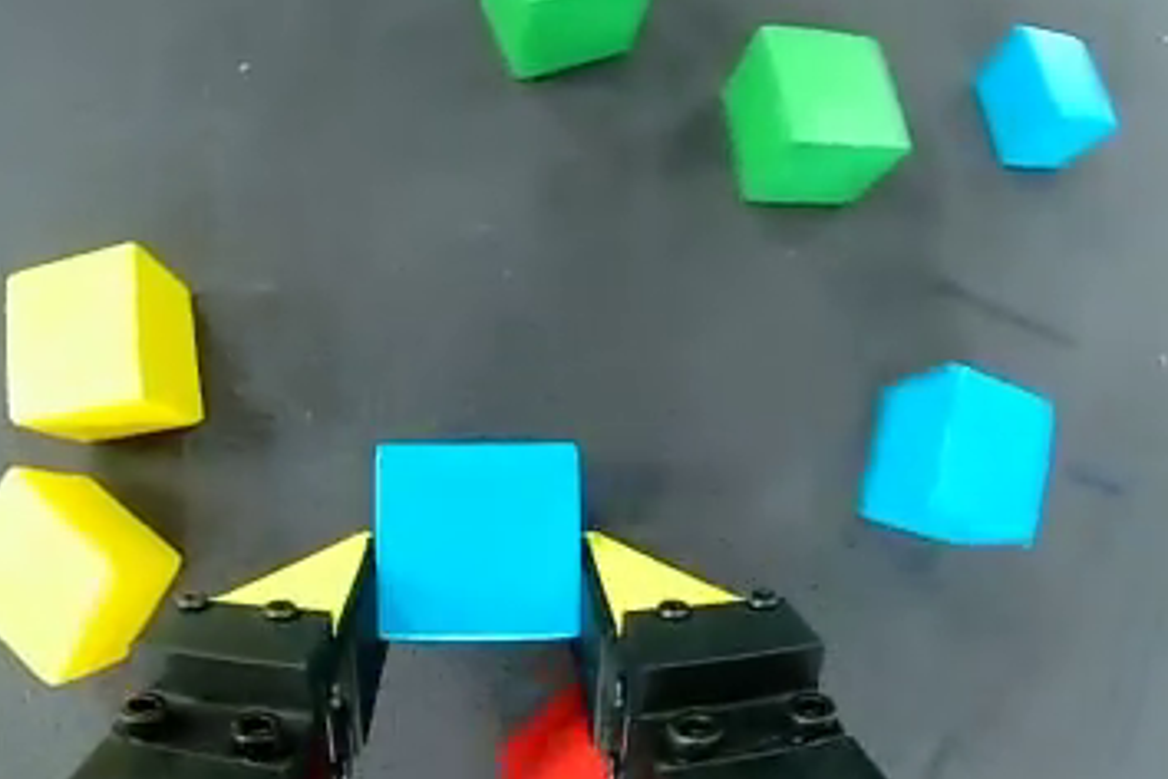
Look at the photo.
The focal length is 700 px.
The width across the blue cube works out to 3.1 cm.
